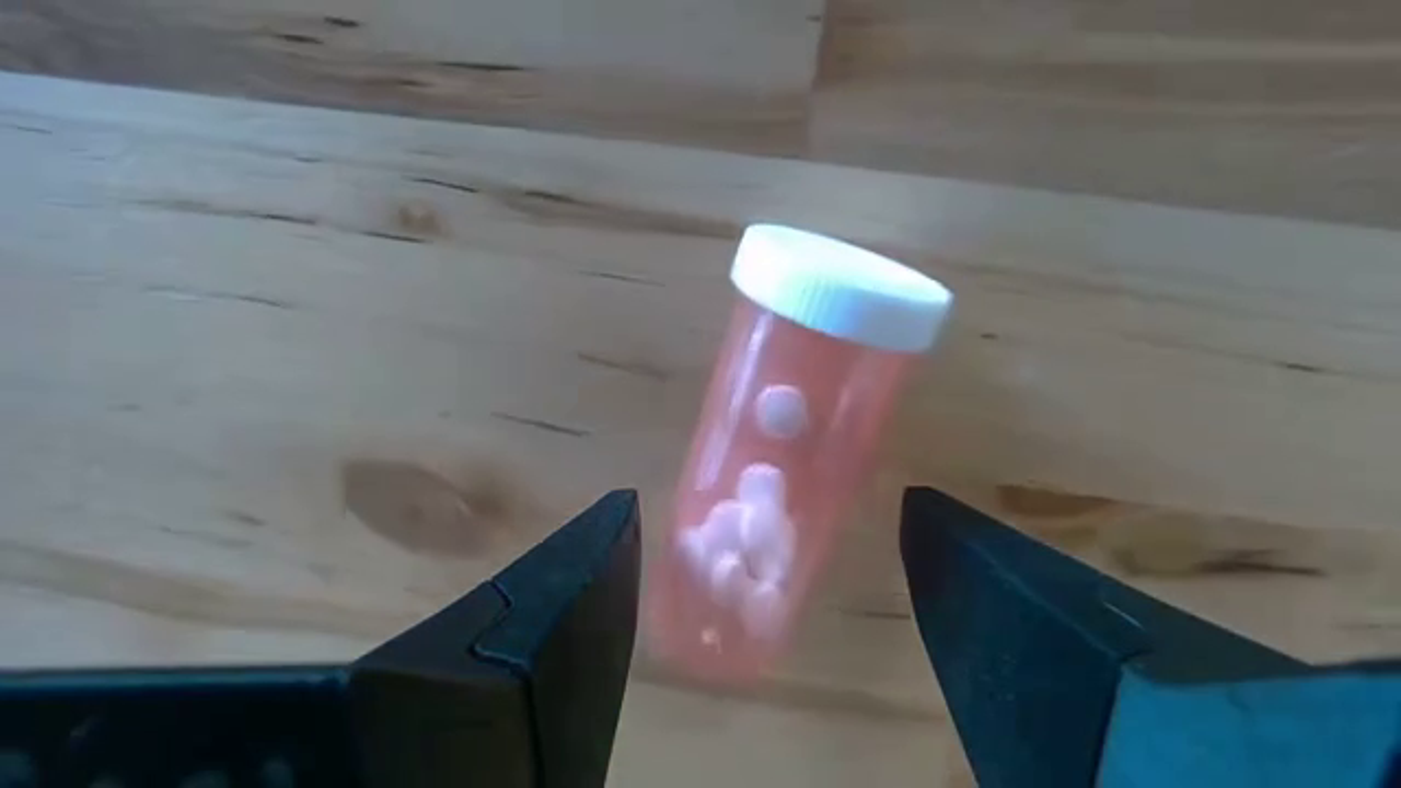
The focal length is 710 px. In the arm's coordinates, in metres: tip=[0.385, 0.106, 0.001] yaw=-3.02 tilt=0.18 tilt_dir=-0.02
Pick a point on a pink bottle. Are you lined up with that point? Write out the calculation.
Pink bottle: at (839, 314)
Where the gripper would land: (784, 515)
Offset right in the picture ~ 0.006 m
Offset up in the picture ~ 0.033 m
Picture right, in the arm's axes = (cos(yaw), sin(yaw)) = (cos(-3.02), sin(-3.02)) = (-0.993, -0.121)
Picture up, in the arm's axes = (-sin(yaw), cos(yaw)) = (0.121, -0.993)
Move = offset right * picture right + offset up * picture up = 0.006 * (-0.993, -0.121) + 0.033 * (0.121, -0.993) = (-0.002, -0.033) m
Target = tip + move = (0.385, 0.106) + (-0.002, -0.033) = (0.383, 0.073) m
Length of the move = sqrt((-0.002)**2 + (-0.033)**2) = 0.033 m
Lined up (within 0.02 m)? 0.033 >= 0.02, so no
